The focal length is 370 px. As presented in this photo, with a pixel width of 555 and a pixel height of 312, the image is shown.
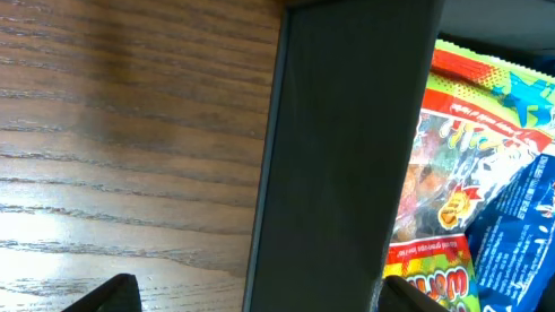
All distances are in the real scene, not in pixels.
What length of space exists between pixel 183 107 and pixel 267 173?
4.8cm

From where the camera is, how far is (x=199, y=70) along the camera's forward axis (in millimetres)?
146

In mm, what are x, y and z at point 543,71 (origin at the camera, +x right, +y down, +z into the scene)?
(133, -42, 191)

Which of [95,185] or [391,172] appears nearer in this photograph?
[391,172]

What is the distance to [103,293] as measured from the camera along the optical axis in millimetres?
77

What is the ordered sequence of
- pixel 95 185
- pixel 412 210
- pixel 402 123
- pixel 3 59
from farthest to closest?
1. pixel 412 210
2. pixel 95 185
3. pixel 3 59
4. pixel 402 123

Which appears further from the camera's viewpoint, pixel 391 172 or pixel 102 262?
pixel 102 262

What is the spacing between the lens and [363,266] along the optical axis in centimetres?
10.7

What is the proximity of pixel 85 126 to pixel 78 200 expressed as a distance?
0.099 ft

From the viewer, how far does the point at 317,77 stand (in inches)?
5.23

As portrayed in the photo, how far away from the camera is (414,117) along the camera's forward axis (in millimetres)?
94

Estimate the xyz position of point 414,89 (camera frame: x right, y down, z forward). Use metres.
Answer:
(0.034, -0.016, 0.093)

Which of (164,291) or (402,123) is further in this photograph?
(164,291)

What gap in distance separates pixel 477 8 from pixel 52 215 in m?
0.165

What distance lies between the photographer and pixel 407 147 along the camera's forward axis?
0.095 m

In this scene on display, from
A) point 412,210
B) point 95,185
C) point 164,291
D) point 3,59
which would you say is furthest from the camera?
point 412,210

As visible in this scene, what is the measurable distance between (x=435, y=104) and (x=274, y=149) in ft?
0.243

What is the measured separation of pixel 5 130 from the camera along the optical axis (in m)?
0.124

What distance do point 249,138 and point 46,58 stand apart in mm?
83

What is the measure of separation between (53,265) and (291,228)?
0.097 metres

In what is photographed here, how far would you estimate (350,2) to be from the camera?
11.7 centimetres

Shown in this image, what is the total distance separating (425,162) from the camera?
0.183m

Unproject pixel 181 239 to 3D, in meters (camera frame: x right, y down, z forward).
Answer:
(-0.043, 0.037, 0.162)
